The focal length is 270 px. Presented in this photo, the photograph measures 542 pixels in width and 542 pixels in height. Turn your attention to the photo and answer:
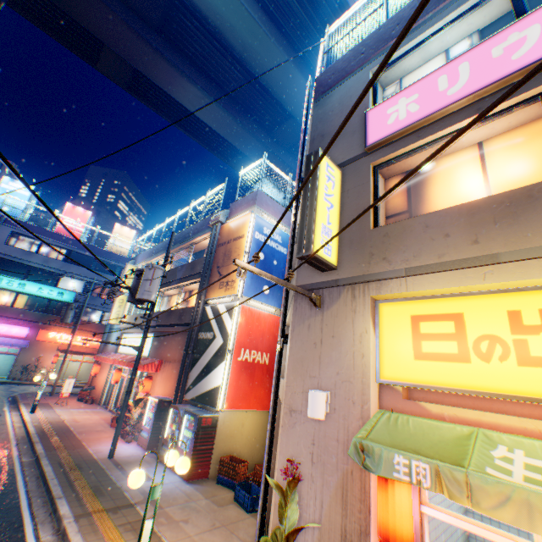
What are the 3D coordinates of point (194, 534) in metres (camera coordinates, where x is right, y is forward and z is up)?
(-1.85, 6.55, -6.37)

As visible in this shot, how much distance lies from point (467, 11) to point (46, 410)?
2507cm

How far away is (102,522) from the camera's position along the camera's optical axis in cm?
652

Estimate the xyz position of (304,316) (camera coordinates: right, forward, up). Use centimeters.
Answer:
(72, 580, -97)

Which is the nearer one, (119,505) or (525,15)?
(525,15)

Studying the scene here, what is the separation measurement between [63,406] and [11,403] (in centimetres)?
323

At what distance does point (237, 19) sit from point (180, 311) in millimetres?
18495

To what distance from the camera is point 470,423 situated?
11.8ft

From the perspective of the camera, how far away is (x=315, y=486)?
4.45 meters

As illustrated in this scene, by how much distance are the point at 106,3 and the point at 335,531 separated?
2721 cm

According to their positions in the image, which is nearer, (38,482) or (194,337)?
(38,482)

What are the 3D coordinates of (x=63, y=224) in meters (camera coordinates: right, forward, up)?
(-2.76, 3.61, 0.62)

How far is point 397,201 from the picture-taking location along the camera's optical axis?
584 centimetres

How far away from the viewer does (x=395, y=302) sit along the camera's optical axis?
466 centimetres

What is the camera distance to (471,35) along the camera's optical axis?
5918 millimetres

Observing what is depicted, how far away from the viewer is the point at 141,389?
14.0 metres

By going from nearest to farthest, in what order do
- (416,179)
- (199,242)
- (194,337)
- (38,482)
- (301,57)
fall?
(416,179), (38,482), (194,337), (199,242), (301,57)

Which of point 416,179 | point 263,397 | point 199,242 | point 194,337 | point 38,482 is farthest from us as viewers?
point 199,242

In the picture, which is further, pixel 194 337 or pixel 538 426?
pixel 194 337

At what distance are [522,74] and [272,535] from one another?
832 cm

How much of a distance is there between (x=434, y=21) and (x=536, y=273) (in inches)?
240

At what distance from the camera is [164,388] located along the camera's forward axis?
46.7 feet

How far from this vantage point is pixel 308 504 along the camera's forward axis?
14.5 ft
